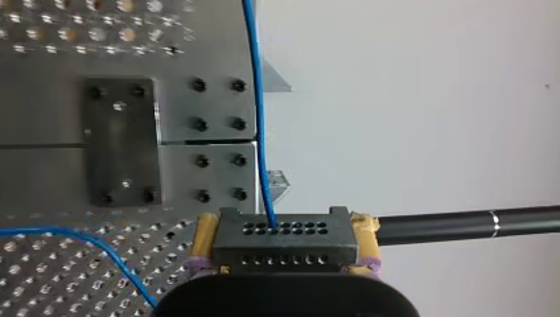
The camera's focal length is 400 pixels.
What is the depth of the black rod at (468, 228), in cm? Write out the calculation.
Physical span ≈ 2.7 cm
Opposite edges: (467, 212), (469, 238)
Span in pixels = √((469 − 467)² + (238 − 212)²) = 26 px
Distance = focal length × physical span / span in pixels = 400 × 2.7 / 26 = 41.5 cm
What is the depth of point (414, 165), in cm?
39.3
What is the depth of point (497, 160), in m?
0.41
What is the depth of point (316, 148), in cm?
37.5
